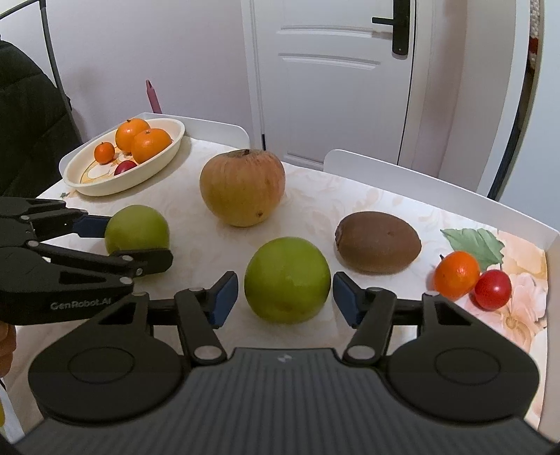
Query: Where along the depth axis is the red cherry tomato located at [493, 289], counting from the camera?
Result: 5.5 inches
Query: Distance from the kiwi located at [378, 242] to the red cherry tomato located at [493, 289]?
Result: 4.0 inches
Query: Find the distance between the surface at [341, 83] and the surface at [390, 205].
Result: 39.2 inches
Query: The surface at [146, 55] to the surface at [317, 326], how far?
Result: 41.3 inches
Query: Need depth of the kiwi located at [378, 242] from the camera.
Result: 6.7 inches
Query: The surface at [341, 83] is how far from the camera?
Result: 40.9 inches
